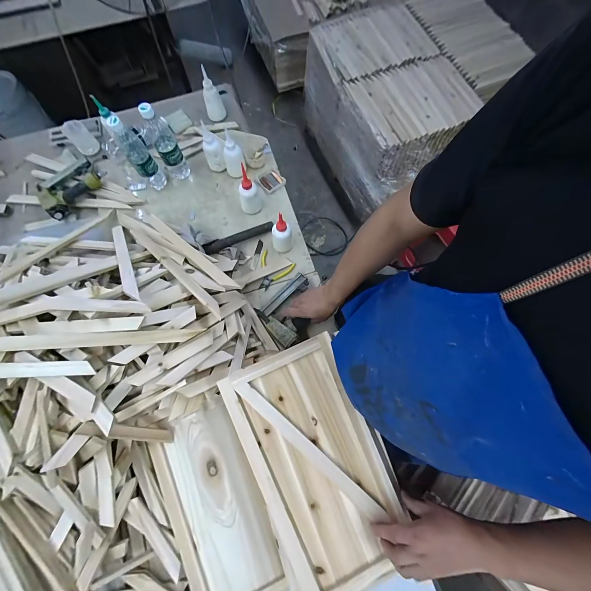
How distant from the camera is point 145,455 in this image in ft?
2.06

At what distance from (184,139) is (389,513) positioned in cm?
117.8

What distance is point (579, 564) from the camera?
327mm

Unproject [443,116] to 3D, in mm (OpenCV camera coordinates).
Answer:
(614, -741, 1080)

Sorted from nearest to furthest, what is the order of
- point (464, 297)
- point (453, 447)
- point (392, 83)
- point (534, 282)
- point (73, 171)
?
1. point (534, 282)
2. point (464, 297)
3. point (453, 447)
4. point (73, 171)
5. point (392, 83)

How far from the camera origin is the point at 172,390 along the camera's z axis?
21.62 inches

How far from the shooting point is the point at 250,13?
1706 mm

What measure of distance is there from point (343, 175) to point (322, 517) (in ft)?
4.71

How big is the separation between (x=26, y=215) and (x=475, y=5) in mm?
2073

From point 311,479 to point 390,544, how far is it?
156 millimetres

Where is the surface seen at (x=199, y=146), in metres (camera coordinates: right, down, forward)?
(-0.323, -0.501, 0.878)

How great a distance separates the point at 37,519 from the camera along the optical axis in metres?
0.54

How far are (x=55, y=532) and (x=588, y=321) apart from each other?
3.013 ft

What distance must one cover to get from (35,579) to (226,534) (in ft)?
1.19

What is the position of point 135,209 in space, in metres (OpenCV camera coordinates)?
(-0.509, -0.276, 0.831)

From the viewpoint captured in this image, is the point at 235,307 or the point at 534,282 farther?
the point at 235,307

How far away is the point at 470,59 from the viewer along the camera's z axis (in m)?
1.19

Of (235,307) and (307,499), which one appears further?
(235,307)

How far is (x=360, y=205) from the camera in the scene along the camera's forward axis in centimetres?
135.7

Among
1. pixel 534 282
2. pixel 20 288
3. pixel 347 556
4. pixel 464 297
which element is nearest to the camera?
pixel 534 282

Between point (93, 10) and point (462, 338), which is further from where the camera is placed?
point (93, 10)

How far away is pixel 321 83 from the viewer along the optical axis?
1310 mm

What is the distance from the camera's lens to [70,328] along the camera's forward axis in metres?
0.52
